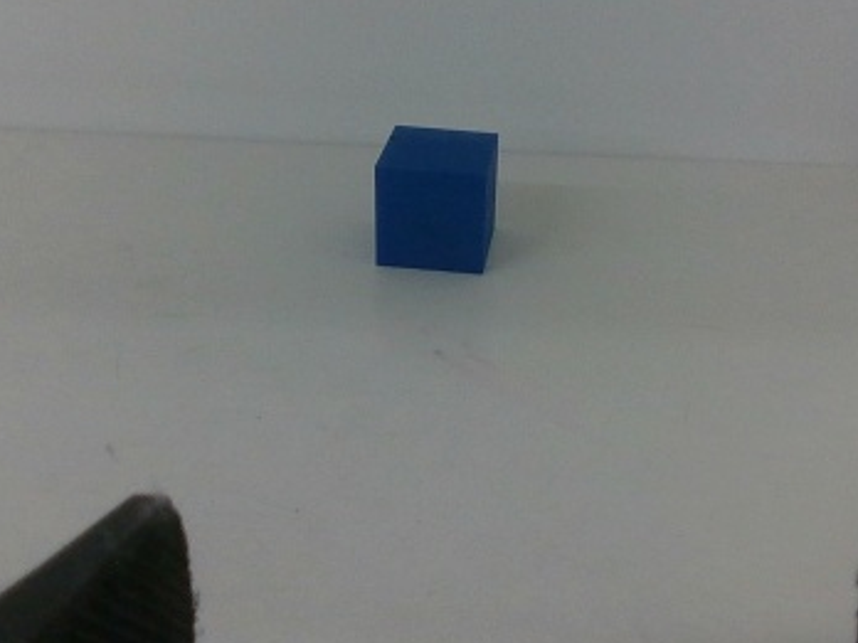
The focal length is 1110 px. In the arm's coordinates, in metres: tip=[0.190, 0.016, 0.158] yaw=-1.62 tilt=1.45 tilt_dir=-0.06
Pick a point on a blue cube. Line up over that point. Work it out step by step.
Blue cube: pixel (437, 198)
Where the gripper would land: below the picture
Offset right in the picture ≈ -0.018 m
Offset up in the picture ≈ 0.360 m
Picture right, in the arm's axes = (cos(yaw), sin(yaw)) = (cos(-1.62), sin(-1.62)) = (-0.049, -0.999)
Picture up, in the arm's axes = (-sin(yaw), cos(yaw)) = (0.999, -0.049)
Move = offset right × picture right + offset up × picture up = -0.018 × (-0.049, -0.999) + 0.360 × (0.999, -0.049) = (0.361, 0.000) m
Target = tip + move = (0.190, 0.016) + (0.361, 0.000) = (0.551, 0.016) m
Distance to move = √(0.361² + 0.000²) = 0.361 m
Lined up before moving (within 0.02 m)? 0.361 ≥ 0.02, so no
